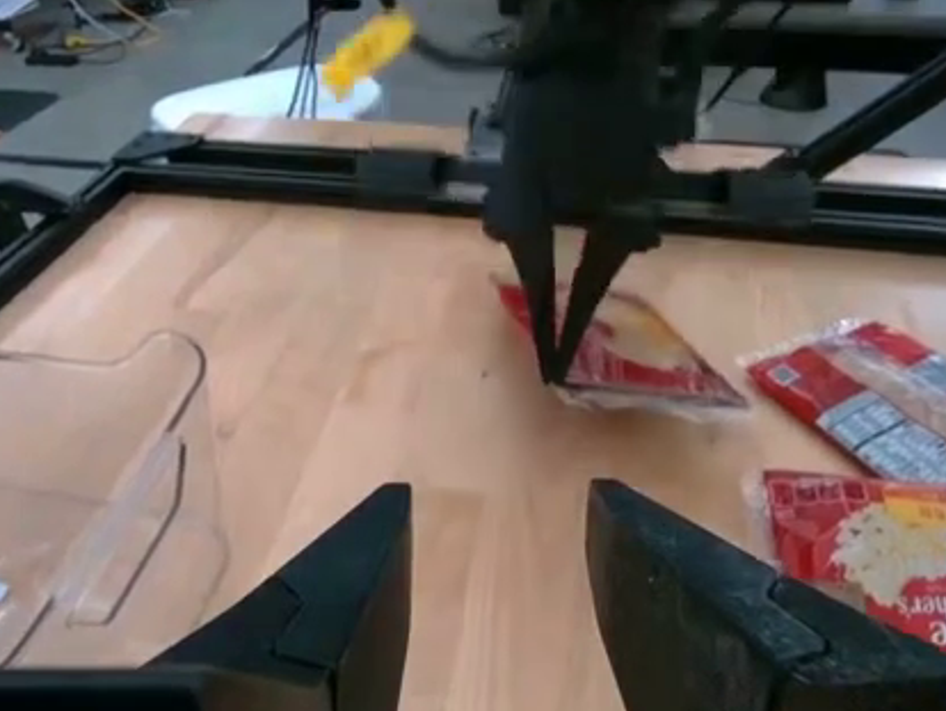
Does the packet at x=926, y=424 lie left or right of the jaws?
right

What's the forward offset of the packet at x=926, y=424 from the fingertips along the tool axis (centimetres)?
around 25.6cm

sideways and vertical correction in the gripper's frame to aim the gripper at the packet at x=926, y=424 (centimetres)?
right 24.4cm, down 8.9cm

